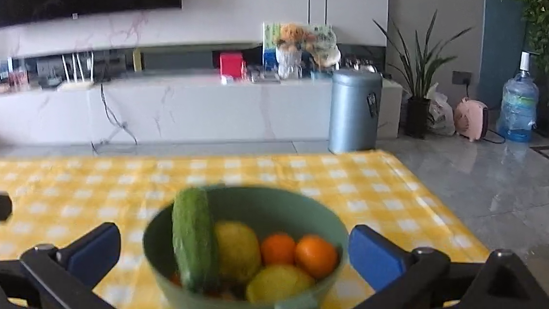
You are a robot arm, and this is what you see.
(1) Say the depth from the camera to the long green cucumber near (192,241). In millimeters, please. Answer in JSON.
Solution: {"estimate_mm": 291}
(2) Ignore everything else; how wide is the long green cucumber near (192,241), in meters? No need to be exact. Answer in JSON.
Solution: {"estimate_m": 0.04}
